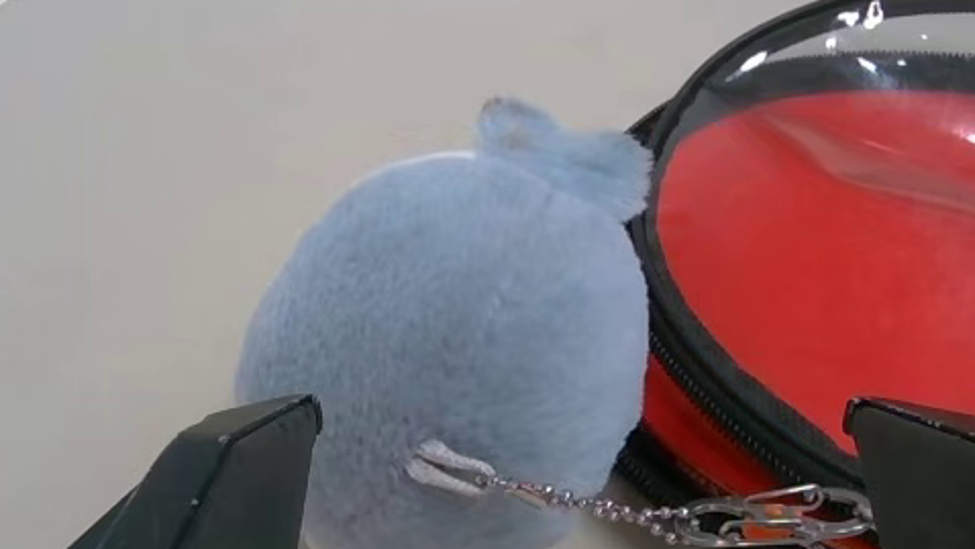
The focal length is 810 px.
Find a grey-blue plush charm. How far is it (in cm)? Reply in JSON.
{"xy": [449, 392], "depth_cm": 12.6}
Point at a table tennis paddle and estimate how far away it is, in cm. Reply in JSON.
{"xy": [969, 250], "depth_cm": 18.9}
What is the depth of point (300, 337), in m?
0.130
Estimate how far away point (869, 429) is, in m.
0.100
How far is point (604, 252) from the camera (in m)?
0.134
